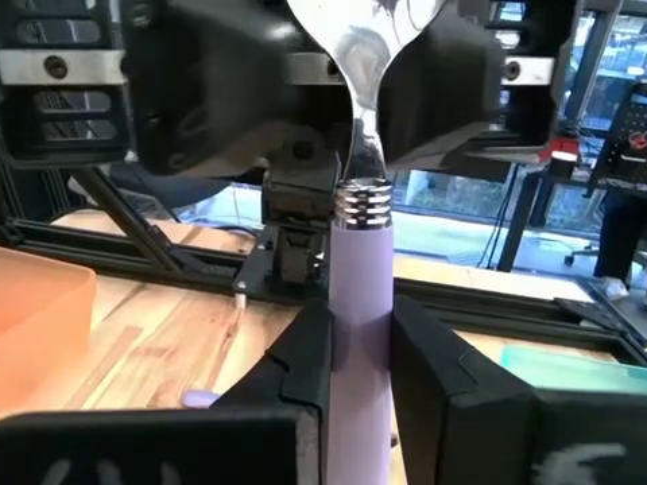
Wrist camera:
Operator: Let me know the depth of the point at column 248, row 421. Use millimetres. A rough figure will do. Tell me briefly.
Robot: Somewhere near 34 mm.
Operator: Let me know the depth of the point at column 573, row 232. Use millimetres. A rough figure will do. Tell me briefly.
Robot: Somewhere near 3314 mm.
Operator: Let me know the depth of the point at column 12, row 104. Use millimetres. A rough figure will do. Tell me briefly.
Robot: Somewhere near 127 mm.
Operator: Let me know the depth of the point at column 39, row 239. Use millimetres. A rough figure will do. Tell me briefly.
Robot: Somewhere near 525 mm.
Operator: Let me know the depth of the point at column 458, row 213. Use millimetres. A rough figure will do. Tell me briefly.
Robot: Somewhere near 3436 mm.
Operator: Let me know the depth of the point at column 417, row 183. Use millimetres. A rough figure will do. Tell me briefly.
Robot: Somewhere near 3429 mm.
